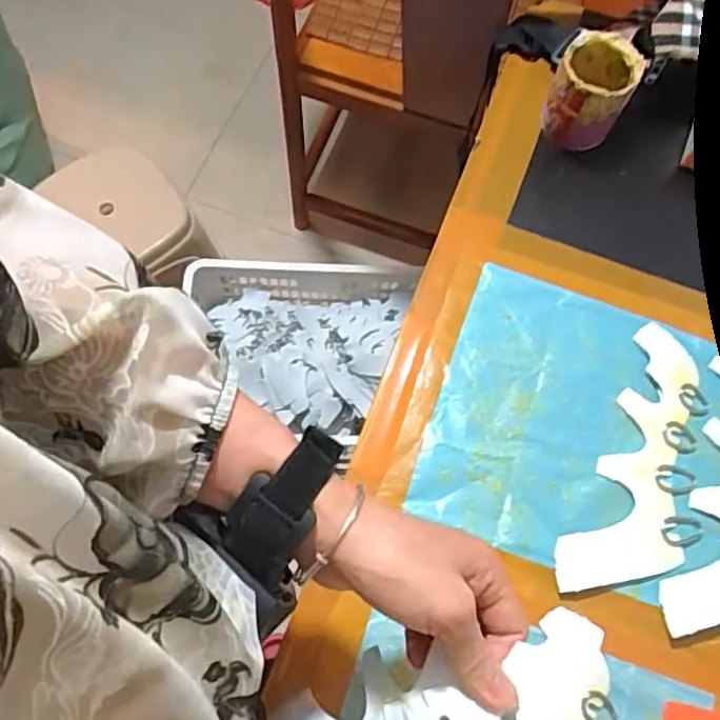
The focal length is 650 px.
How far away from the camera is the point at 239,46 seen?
1.572 m

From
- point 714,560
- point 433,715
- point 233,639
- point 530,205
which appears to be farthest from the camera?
point 530,205

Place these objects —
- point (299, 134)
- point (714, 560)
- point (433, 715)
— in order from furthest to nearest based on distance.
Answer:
point (299, 134) → point (714, 560) → point (433, 715)

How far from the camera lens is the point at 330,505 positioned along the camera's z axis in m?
0.299

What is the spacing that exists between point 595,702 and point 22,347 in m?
0.410

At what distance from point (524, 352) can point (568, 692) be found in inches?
9.68

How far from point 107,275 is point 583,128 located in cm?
45.0

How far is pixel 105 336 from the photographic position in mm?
280

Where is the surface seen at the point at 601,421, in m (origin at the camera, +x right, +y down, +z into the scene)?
(0.188, 0.048, 0.503)

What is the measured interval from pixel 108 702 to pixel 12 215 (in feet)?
0.658

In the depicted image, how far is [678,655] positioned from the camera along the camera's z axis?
44.4cm

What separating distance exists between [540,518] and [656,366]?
6.10 inches

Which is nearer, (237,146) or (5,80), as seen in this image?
(5,80)

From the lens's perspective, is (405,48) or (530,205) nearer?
(530,205)

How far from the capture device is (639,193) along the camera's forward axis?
0.591 m

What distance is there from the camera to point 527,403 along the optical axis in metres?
0.509

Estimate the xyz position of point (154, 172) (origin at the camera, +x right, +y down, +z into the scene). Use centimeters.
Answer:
(-34.6, -31.6, 108.8)

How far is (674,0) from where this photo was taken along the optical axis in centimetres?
54.6

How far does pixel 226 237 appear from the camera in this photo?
54.43 inches

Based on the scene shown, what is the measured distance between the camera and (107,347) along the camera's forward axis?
282 millimetres

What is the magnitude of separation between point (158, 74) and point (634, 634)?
1568 mm

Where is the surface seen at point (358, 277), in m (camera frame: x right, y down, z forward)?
(-0.003, -0.140, 1.097)

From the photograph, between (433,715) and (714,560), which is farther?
(714,560)
